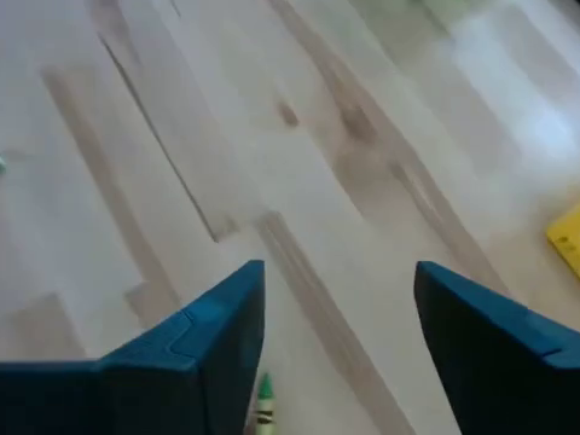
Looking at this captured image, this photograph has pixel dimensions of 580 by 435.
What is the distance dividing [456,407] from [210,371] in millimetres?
57

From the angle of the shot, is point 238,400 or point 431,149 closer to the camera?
point 238,400

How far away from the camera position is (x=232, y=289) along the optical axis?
86 millimetres

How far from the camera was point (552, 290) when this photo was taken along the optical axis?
0.24 metres

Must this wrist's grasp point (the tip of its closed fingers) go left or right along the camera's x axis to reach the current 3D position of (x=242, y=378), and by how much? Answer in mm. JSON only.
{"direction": "left", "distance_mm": 27}

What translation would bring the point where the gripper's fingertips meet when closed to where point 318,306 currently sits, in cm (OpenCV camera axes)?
(0.0, 3.4, 12.3)

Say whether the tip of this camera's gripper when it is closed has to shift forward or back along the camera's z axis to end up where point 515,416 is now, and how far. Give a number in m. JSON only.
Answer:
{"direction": "back", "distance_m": 0.044}

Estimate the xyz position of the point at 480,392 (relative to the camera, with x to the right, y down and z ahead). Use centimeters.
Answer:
(3.7, 3.4, 7.5)

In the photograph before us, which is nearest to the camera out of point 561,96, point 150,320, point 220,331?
point 220,331

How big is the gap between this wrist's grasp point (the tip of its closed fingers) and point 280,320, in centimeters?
12.8

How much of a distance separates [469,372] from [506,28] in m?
0.32

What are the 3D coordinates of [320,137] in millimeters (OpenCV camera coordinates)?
(21, -54, 264)

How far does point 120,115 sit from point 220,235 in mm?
103

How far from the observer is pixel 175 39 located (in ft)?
0.91

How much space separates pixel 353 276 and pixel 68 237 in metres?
0.17

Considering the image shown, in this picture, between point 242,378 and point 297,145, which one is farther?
point 297,145

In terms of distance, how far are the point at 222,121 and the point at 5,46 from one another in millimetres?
150

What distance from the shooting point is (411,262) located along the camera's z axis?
0.24 meters

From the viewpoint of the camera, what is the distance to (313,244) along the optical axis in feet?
0.79

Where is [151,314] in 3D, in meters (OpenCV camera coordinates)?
(-0.077, 0.054, 0.224)

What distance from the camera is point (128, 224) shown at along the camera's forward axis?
0.24 metres

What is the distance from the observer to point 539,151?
0.896 feet

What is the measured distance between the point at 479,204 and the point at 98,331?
9.62 inches

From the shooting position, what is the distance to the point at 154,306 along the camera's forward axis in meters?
0.23

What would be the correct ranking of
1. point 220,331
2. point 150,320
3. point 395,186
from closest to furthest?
point 220,331 < point 150,320 < point 395,186

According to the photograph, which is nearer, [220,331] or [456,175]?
[220,331]

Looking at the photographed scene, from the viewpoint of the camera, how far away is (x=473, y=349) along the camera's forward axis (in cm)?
7.6
